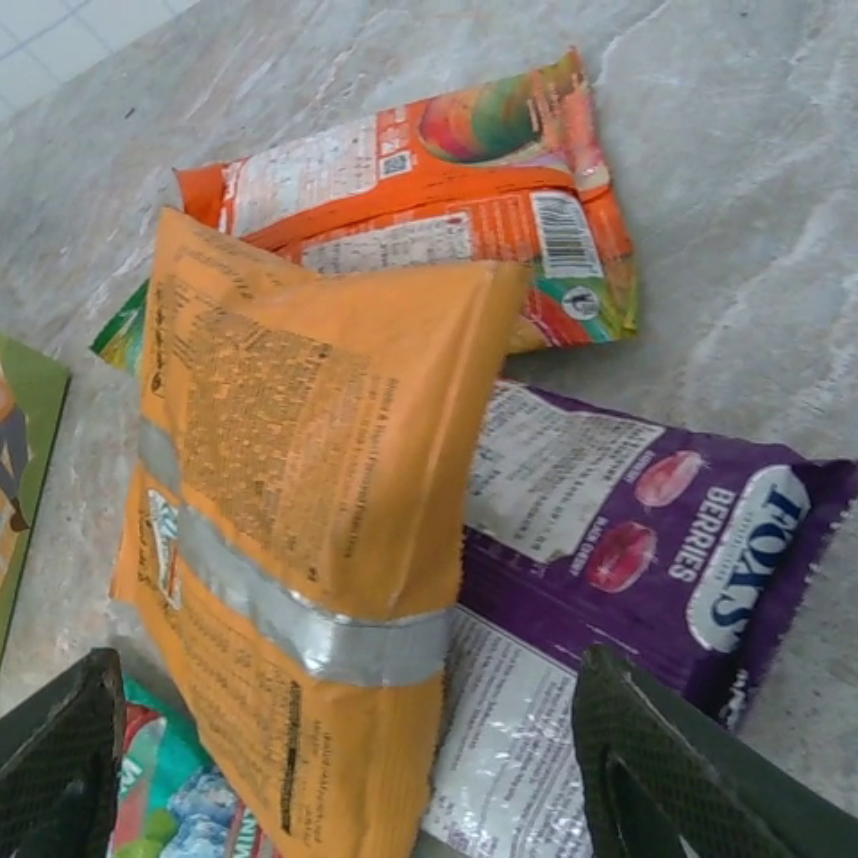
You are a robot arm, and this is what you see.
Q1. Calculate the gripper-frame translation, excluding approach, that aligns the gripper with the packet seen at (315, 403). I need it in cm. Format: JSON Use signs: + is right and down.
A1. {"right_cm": -0.7, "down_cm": -1.7}

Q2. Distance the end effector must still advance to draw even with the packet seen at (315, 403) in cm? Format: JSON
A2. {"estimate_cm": 5.7}

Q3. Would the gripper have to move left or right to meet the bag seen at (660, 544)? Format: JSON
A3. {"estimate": "right"}

